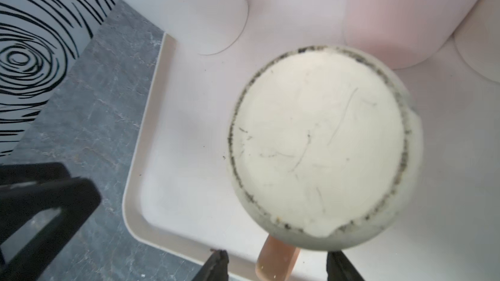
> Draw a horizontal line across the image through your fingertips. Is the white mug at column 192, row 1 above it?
yes
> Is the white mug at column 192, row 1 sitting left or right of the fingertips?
left
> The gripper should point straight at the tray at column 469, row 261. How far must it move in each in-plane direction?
right by 12.7 centimeters, then down by 3.5 centimeters
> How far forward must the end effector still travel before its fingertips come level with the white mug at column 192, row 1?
11.9 centimeters
